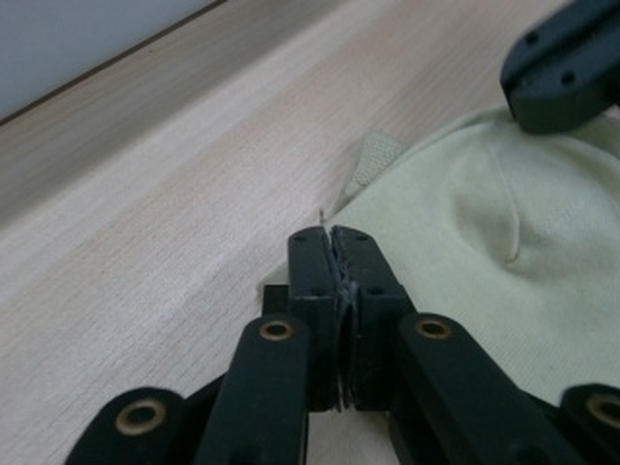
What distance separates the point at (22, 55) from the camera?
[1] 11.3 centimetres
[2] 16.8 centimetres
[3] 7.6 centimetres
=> [1]
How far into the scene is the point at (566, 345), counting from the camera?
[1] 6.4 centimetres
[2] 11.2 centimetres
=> [2]
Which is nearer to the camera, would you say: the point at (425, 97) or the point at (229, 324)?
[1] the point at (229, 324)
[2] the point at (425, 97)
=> [1]
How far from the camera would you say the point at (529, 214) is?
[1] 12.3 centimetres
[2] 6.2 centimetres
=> [1]
